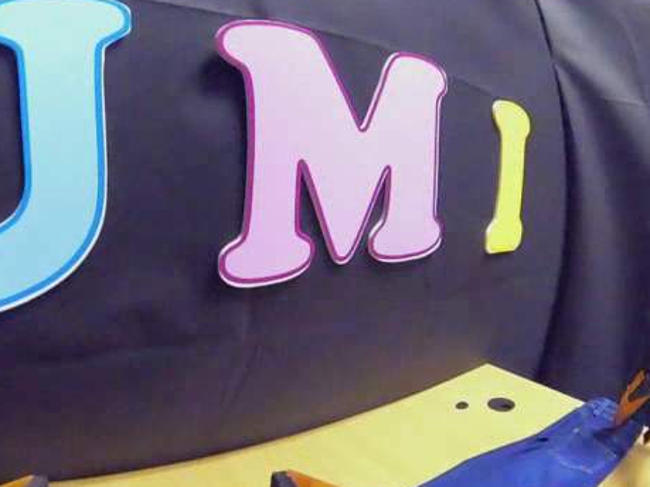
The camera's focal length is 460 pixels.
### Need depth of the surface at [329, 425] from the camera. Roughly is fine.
64cm.

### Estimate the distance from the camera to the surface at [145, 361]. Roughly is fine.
39cm.

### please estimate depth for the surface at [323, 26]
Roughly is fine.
42cm.

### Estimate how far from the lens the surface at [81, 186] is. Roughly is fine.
31cm.

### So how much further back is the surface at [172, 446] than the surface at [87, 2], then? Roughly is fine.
17cm.

